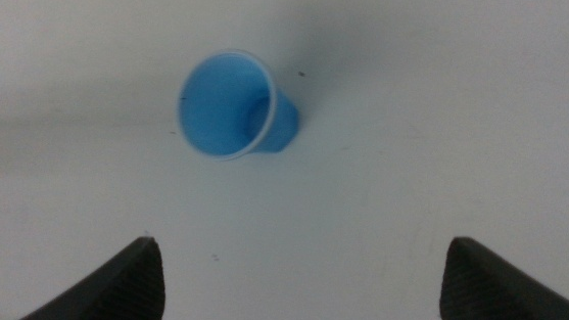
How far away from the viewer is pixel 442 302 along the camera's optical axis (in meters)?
0.121

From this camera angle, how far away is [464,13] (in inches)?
12.89

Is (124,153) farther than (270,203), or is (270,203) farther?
(124,153)

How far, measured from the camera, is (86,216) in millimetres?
423

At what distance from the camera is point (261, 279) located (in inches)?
13.96

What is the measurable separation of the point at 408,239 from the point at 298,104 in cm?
13.0

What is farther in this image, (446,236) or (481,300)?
(446,236)

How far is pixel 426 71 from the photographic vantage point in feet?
1.085

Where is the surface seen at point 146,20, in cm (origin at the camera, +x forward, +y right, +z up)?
(43.0, -13.0, 13.1)

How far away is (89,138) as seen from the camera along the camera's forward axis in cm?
43.5

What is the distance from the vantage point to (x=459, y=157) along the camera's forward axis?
0.316 m

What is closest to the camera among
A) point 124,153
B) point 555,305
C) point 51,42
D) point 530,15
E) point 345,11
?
point 555,305

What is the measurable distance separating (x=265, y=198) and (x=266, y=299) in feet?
0.247

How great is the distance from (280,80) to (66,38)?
0.802 feet

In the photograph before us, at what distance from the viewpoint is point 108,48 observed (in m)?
0.442

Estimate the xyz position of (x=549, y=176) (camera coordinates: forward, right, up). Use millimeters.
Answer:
(295, 165, -10)

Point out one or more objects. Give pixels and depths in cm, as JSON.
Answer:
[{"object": "cup", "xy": [229, 106], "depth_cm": 34.7}]

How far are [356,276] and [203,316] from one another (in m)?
0.128
